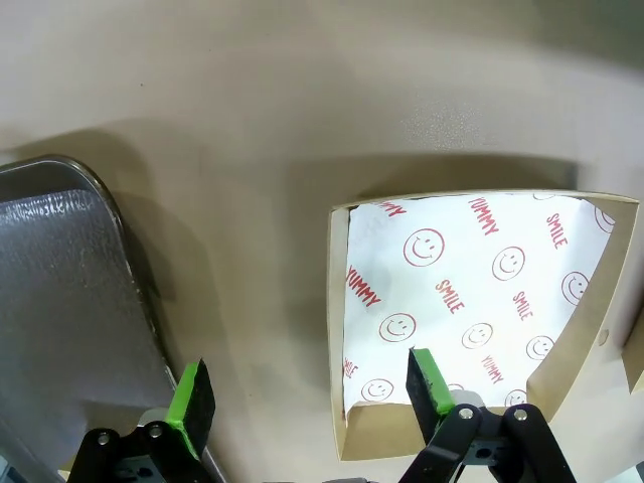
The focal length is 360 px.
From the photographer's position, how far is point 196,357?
181 millimetres

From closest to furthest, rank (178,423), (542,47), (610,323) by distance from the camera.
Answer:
1. (178,423)
2. (542,47)
3. (610,323)

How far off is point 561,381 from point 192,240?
8.18 inches

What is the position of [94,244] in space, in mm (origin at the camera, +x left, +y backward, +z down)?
(101, -145, -2)

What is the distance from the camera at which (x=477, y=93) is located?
0.409 ft

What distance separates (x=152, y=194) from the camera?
141 millimetres

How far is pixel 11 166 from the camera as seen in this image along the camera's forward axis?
105 millimetres

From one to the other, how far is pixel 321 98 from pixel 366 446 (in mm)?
172

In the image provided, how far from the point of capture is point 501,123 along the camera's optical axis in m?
0.130

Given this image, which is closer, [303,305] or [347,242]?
[347,242]

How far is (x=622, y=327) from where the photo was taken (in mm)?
184

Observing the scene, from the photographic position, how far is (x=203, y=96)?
0.124 metres

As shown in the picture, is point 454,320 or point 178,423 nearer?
point 178,423

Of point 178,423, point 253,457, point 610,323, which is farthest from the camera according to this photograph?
point 253,457

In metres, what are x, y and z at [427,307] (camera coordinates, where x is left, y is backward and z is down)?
(-0.052, -0.165, 0.028)

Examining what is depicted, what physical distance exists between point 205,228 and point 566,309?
0.598ft

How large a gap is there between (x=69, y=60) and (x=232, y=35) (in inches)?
2.83

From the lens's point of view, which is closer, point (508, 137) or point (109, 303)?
point (508, 137)

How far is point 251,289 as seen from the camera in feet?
0.531

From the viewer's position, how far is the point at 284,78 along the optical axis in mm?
123

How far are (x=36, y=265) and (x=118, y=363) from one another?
71 mm

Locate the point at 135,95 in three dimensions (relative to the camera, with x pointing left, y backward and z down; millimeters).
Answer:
(70, -122, -60)
